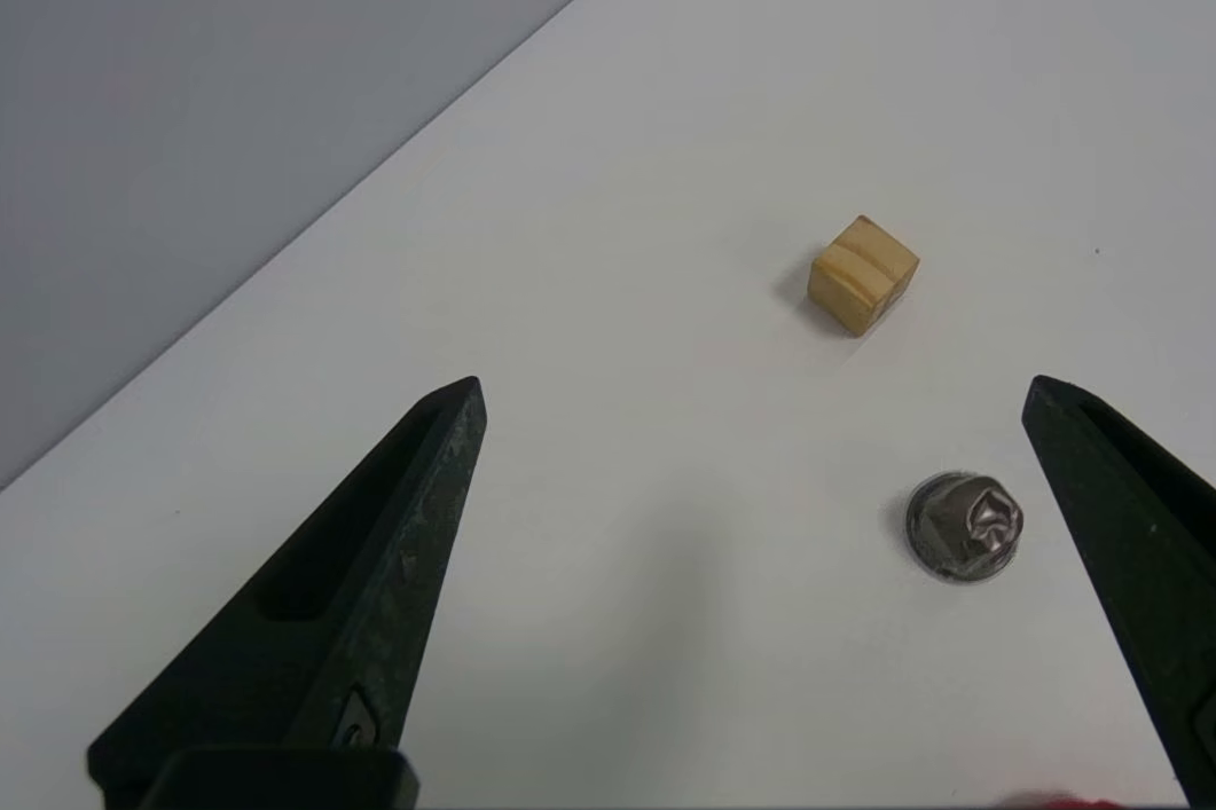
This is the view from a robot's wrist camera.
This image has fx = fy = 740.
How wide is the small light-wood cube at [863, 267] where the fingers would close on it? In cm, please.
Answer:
2.7 cm
